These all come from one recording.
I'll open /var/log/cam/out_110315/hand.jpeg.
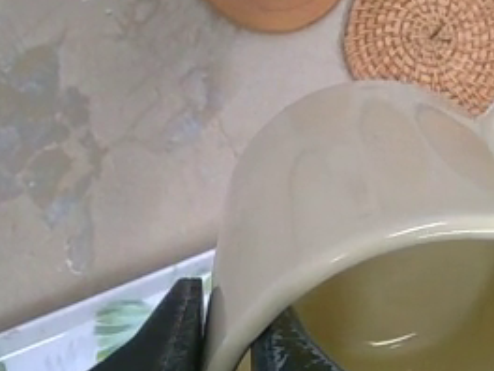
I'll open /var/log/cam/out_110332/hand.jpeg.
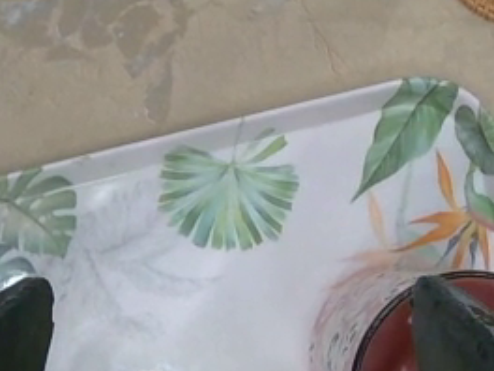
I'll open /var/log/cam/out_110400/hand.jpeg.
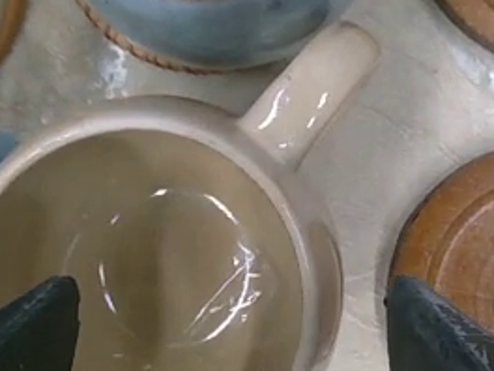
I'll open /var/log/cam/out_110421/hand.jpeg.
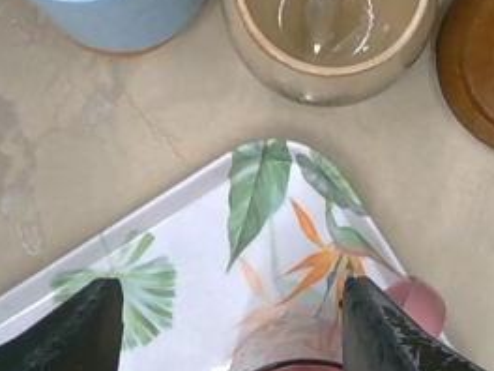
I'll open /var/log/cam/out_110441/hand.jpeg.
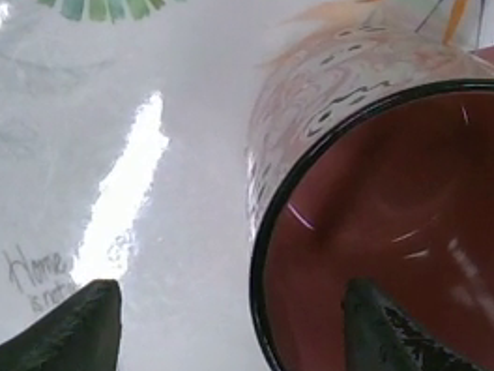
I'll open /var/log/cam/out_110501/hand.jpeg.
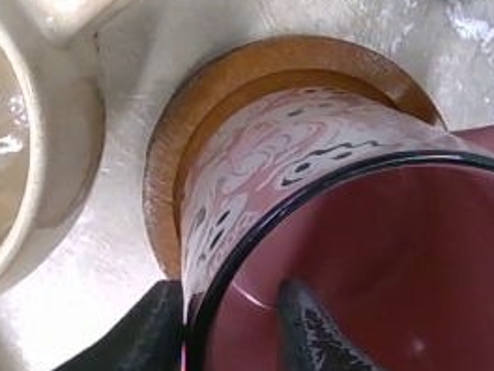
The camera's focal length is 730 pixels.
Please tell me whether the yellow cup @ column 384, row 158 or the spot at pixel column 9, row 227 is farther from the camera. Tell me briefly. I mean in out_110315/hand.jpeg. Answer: I'd go with the spot at pixel column 9, row 227.
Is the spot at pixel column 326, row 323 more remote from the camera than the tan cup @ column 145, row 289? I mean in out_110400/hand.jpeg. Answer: nope
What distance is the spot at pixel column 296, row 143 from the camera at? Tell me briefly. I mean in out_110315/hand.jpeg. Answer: 16.0 cm.
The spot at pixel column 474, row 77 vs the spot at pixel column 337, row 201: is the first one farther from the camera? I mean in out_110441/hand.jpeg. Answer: nope
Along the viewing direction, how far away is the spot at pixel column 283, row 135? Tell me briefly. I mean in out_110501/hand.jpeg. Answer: Approximately 16.8 cm.
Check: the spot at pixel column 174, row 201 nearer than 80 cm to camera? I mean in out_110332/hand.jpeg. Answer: yep
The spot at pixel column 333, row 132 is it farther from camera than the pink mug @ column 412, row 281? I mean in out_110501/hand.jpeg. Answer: nope
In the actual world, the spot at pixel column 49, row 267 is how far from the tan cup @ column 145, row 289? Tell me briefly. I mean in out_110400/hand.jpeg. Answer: 4.8 cm or so.
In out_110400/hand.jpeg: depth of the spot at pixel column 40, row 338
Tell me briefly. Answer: Its depth is about 12.4 cm.
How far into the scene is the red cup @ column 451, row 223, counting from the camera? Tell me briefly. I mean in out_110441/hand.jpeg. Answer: Roughly 25.0 cm.
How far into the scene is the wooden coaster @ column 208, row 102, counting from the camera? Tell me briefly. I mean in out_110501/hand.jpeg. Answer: I'd estimate 23.9 cm.
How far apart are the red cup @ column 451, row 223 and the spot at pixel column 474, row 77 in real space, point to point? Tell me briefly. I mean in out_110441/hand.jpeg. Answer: The distance is about 11.7 cm.
